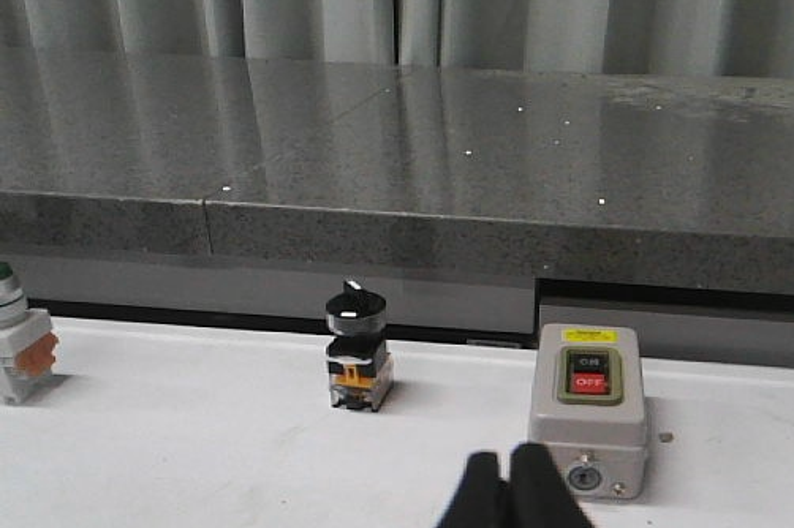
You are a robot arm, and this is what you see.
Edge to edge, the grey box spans 0.058 meters.
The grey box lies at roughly 0.383 meters from the camera.
